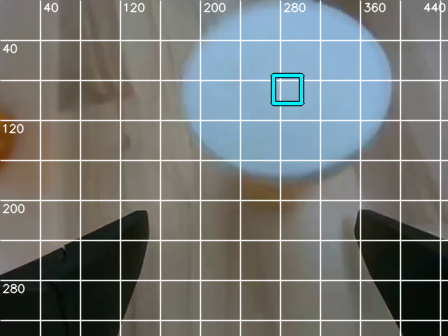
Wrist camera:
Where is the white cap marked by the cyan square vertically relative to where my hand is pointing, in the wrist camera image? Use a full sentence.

In the gripper frame, the white cap marked by the cyan square's up/down displacement from the approach line is 1.9 inches up.

